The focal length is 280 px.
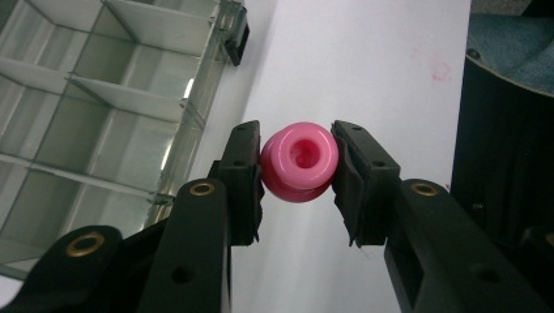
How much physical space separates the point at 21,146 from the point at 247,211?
182mm

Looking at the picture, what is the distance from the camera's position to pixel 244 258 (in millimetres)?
164

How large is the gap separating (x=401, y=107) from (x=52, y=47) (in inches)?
9.39

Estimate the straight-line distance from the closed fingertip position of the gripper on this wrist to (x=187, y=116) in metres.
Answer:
0.068

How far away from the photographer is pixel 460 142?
0.760 ft

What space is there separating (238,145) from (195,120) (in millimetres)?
75

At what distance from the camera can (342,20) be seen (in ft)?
0.652

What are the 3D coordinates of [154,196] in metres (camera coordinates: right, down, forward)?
(-0.055, 0.018, 0.129)

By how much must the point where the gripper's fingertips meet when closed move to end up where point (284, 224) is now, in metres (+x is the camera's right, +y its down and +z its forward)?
(-0.006, 0.034, 0.056)

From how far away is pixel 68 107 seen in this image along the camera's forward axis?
0.147 metres

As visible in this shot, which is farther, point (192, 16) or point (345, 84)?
point (345, 84)

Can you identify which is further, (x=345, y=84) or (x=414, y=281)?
(x=345, y=84)

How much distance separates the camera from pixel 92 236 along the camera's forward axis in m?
0.058

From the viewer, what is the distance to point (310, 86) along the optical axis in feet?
0.615

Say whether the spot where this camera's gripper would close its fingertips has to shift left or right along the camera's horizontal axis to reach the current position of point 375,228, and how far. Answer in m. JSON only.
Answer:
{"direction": "right", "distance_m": 0.017}

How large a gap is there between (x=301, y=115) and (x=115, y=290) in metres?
0.147

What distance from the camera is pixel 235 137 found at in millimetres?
93

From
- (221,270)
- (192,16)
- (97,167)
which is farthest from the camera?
(97,167)

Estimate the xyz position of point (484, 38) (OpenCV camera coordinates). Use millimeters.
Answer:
(202, -114, 272)

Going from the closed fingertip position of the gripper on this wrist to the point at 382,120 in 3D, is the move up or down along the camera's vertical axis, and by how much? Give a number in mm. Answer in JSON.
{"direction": "up", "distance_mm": 30}

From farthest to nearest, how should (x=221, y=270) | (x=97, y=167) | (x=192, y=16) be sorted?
(x=97, y=167)
(x=192, y=16)
(x=221, y=270)

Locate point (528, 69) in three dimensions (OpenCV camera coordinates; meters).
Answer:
(0.214, -0.073, 0.238)

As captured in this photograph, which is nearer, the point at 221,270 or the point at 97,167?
the point at 221,270

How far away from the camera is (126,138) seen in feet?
0.584

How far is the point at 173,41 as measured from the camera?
0.180m

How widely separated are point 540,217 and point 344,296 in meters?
0.174

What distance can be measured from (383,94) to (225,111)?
10.4cm
